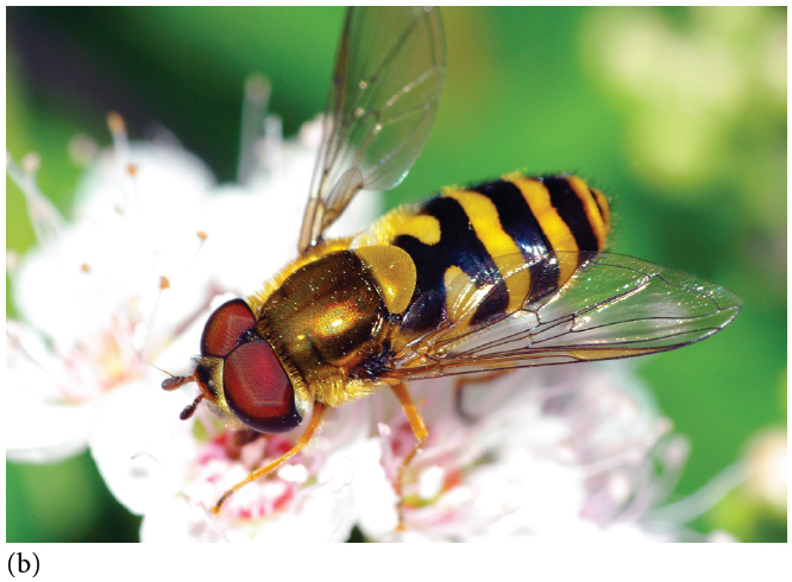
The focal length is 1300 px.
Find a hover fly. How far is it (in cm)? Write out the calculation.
Position in the image: (429, 264)
Opposite edges: (211, 316), (729, 292)
Size in pixels = sqrt((729 - 211)^2 + (316 - 292)^2) = 519 px
True size: about 1.1 cm
Distance = focal length * true size / size in pixels = 1300 * 1.1 / 519 = 2.8 cm
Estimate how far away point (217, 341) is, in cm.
2.7
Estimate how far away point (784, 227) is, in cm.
3.8
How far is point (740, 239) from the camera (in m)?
0.039
